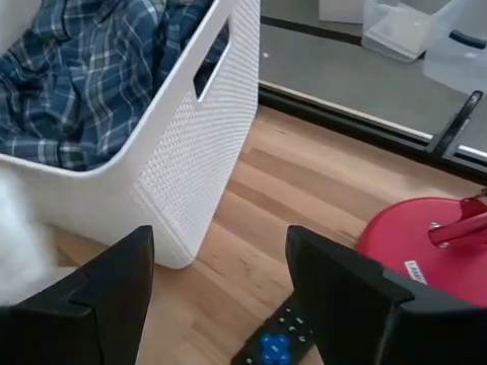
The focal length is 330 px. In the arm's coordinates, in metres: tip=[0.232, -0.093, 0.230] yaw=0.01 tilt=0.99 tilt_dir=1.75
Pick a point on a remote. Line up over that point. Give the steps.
Remote: pixel (275, 344)
Going straight down, the gripper lands at: (269, 345)
Gap right in the picture ≈ 0.005 m
Gap up in the picture ≈ 0.001 m
Picture right, in the arm's axes = (cos(yaw), sin(yaw)) = (cos(0.01), sin(0.01)) = (1.000, 0.010)
Picture up, in the arm's axes = (-sin(yaw), cos(yaw)) = (-0.010, 1.000)
Move = gap right × picture right + gap up × picture up = 0.005 × (1.000, 0.010) + 0.001 × (-0.010, 1.000) = (0.005, 0.001) m
Target = tip + move = (0.232, -0.093) + (0.005, 0.001) = (0.237, -0.092) m
Length of the move = √(0.005² + 0.001²) = 0.005 m
Lined up to begin with (within 0.02 m)? 0.005 < 0.02, so yes
